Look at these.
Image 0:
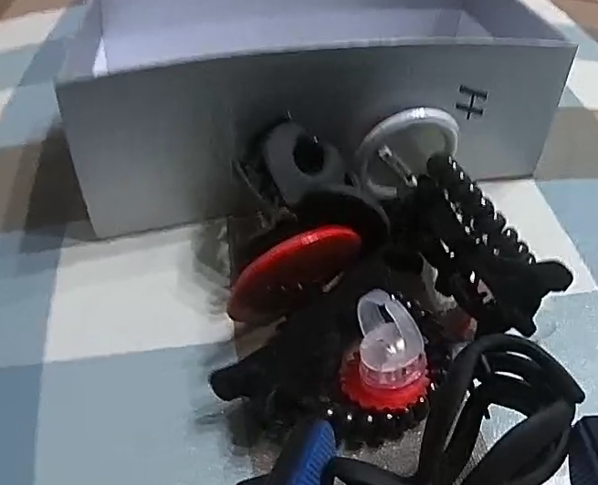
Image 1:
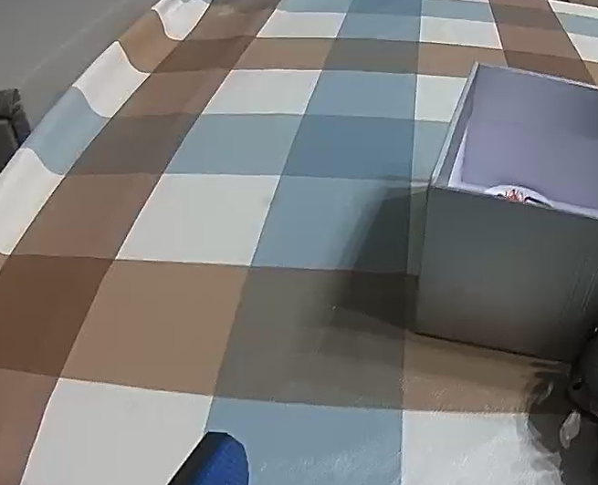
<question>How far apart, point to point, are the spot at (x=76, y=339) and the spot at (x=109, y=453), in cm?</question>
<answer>5.5 centimetres</answer>
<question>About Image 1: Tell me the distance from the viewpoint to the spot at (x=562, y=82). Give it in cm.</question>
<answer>20.9 centimetres</answer>
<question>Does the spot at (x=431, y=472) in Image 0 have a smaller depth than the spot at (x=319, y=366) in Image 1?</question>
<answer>yes</answer>
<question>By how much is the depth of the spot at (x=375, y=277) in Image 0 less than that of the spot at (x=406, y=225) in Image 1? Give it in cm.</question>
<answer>8.4 centimetres</answer>
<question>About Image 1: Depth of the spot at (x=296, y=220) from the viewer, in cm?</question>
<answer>25.1 centimetres</answer>
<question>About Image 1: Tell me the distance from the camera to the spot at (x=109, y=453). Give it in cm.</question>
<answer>17.1 centimetres</answer>
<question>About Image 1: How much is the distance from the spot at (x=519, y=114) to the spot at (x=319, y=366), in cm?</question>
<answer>13.6 centimetres</answer>
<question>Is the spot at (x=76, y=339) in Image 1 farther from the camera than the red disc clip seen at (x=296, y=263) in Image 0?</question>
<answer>yes</answer>
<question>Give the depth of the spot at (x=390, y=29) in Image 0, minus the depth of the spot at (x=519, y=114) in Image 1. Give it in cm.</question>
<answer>4.5 centimetres</answer>
